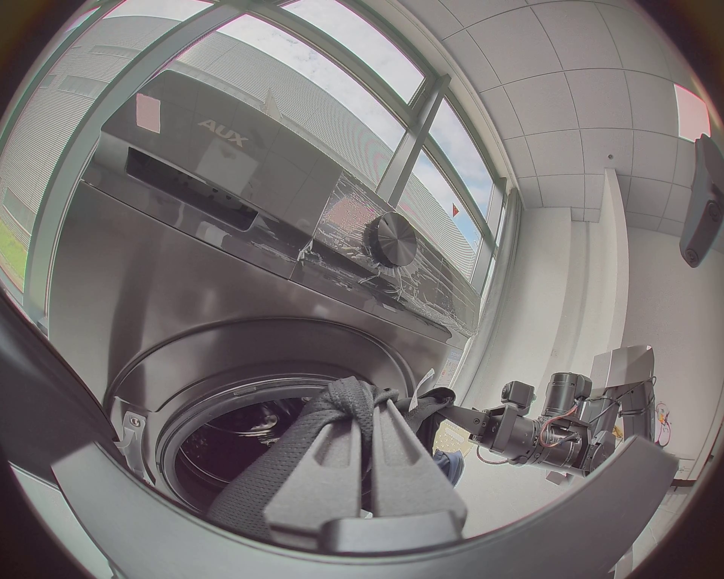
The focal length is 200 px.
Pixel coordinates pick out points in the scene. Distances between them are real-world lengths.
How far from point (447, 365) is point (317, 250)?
0.32m

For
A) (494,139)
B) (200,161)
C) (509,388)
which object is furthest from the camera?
(494,139)

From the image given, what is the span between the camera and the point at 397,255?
0.20 m

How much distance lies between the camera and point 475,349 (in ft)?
6.07

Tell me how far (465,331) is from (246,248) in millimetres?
368

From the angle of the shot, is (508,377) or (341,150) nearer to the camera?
(341,150)

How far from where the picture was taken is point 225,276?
5.21 inches

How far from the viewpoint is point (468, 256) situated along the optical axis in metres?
1.93

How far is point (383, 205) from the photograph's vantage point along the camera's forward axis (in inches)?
8.07

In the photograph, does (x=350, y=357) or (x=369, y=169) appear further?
(x=369, y=169)

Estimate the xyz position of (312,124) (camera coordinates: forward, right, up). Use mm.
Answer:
(833, -263, 874)

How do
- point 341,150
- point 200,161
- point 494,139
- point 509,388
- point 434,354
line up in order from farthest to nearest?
point 494,139
point 341,150
point 434,354
point 509,388
point 200,161

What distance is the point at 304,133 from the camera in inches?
32.30

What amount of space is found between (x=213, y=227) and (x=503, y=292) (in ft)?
8.54

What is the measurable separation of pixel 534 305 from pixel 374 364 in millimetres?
2532

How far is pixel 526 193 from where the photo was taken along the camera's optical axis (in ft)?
6.68

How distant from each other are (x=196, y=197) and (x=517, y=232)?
3.03m

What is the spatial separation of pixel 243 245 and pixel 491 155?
283.2cm

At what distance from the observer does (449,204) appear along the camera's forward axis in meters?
1.60

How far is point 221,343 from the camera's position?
142mm

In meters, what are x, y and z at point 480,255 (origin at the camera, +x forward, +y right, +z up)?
(2.062, 1.397, 0.394)

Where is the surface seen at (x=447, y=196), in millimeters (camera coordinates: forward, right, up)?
(1560, 763, 820)
